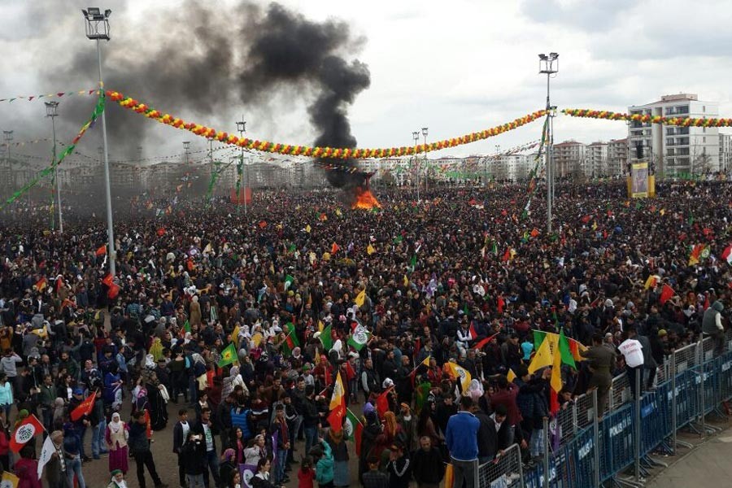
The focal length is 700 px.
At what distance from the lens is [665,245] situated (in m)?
22.1

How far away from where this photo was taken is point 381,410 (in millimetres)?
8586

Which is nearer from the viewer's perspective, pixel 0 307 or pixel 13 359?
pixel 13 359

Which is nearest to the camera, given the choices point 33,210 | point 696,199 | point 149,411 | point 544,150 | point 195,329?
point 149,411

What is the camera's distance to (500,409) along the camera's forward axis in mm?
7633

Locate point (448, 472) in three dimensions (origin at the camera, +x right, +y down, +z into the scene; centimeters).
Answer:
(87, 239, 732)

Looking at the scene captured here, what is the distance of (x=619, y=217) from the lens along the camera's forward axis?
32594mm

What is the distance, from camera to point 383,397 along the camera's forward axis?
8625 millimetres

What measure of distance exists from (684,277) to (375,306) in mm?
7476

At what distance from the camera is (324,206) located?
57844mm

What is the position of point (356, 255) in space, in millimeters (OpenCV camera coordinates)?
(-319, 403, 23828)

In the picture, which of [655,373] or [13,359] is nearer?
[655,373]

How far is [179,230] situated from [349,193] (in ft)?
83.4

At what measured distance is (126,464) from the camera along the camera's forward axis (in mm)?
8812

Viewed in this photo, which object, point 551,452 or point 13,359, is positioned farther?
point 13,359

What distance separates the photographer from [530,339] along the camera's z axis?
12.0m

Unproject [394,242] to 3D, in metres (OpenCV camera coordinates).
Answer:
(1.10, -0.05, 27.28)

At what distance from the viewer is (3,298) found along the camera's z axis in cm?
1753

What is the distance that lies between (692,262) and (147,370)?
14518 mm

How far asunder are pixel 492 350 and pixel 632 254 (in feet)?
38.0

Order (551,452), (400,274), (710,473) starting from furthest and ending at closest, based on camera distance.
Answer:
(400,274) → (710,473) → (551,452)

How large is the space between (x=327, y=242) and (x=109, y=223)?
8711mm

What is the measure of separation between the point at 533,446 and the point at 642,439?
1789 mm
